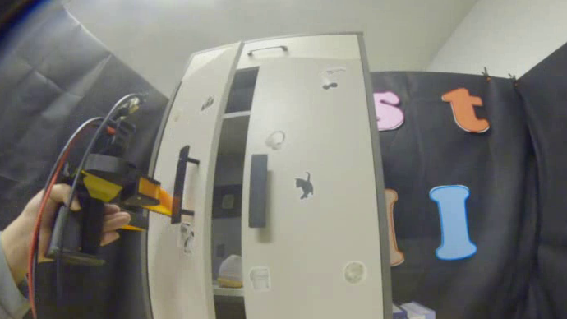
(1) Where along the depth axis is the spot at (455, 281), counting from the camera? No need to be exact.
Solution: 69 cm.
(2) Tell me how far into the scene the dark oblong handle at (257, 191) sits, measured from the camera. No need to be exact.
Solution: 52 cm.
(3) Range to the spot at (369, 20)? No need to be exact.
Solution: 189 cm.
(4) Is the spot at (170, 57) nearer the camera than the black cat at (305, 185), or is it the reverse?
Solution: The black cat at (305, 185).
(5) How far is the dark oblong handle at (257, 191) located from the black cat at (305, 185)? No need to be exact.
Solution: 10 cm.
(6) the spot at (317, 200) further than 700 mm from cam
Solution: No.
